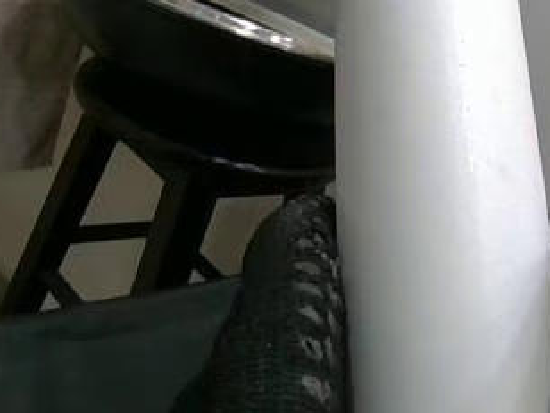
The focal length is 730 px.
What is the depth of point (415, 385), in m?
0.071
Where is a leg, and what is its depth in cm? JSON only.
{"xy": [438, 127], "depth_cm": 8.3}
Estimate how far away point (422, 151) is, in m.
0.082
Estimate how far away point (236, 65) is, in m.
0.535
